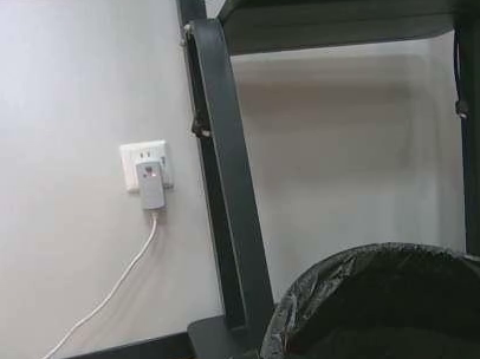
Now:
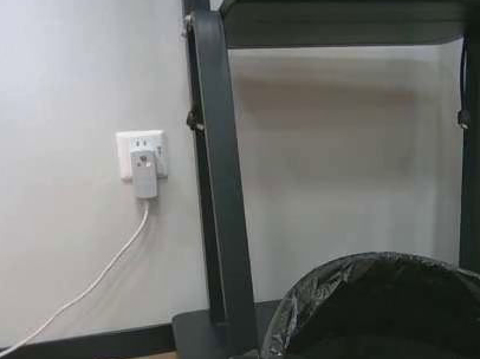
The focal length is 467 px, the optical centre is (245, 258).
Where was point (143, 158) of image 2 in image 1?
[149, 169]
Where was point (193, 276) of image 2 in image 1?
[205, 284]
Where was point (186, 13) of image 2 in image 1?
[184, 23]
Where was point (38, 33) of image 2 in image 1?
[37, 53]
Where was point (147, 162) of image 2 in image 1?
[152, 172]
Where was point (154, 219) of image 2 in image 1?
[162, 229]
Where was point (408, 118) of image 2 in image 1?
[405, 112]
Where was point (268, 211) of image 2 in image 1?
[275, 214]
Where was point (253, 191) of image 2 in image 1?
[258, 195]
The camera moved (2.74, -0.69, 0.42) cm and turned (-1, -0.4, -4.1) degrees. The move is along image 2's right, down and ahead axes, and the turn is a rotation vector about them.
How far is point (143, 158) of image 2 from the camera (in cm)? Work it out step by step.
In image 1: (149, 169)
Lens distortion: small
Corrected for the turn = (149, 169) rotated by (1, 0.4, 4.1) degrees = (159, 154)
Disparity in x = 159 - 143 = 16 px
Pixels from centre = 159 - 245 = -86 px
Depth = (focal length · move right - pixels from centre · move ahead) / disparity = (467 · 2.74 - (-86) · 0.42) / 16 = (1279.58 - (-36.12)) / 16 = 1315.7 / 16 = 82.2 cm
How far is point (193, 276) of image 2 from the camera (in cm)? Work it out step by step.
In image 1: (205, 284)
Lens distortion: small
Corrected for the turn = (205, 284) rotated by (1, 0.4, 4.1) degrees = (207, 273)
Disparity in x = 207 - 193 = 14 px
Pixels from centre = 207 - 245 = -38 px
Depth = (focal length · move right - pixels from centre · move ahead) / disparity = (467 · 2.74 - (-38) · 0.42) / 14 = (1279.58 - (-15.96)) / 14 = 1295.54 / 14 = 92.5 cm
